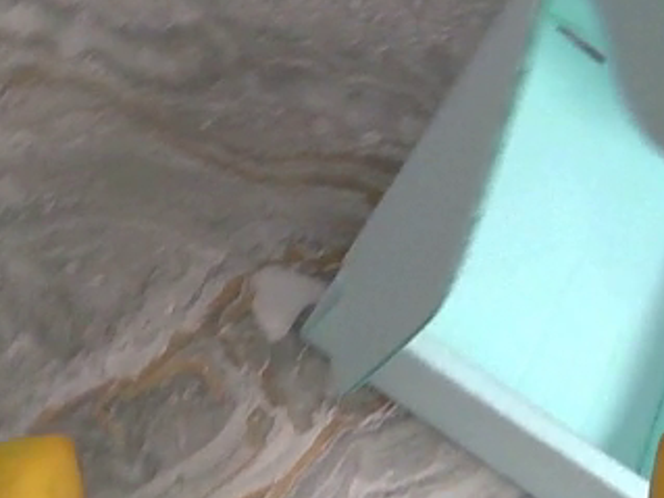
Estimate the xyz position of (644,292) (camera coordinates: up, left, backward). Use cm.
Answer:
(-1.3, -9.6, -25.1)

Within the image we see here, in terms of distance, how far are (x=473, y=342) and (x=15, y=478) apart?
162 mm

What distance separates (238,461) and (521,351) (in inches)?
3.31

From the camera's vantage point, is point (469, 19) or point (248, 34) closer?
point (248, 34)

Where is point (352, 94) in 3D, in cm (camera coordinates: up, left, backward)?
(4.7, -0.6, -24.7)

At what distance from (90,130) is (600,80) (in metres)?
0.17

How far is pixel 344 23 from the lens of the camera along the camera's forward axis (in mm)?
256

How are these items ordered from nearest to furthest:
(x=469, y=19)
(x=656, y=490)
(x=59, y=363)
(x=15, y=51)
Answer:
(x=656, y=490) → (x=59, y=363) → (x=15, y=51) → (x=469, y=19)

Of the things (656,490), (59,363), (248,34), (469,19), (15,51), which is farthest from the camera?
(469,19)

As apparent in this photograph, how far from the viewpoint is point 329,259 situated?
0.740 ft

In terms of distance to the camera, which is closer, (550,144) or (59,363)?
(59,363)

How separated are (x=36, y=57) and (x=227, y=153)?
2.28 inches

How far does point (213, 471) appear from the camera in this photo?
0.20 metres

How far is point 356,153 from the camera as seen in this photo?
24.0cm

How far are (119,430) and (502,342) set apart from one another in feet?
0.34

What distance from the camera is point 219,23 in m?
0.24

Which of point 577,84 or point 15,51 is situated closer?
point 15,51

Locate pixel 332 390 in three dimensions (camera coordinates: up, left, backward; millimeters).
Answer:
(-36, 0, -213)

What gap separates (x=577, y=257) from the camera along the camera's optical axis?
0.810 ft

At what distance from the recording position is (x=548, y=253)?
245mm

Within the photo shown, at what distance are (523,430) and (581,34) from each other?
156 millimetres

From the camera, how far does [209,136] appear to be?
228mm

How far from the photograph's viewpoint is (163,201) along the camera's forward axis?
0.713 ft
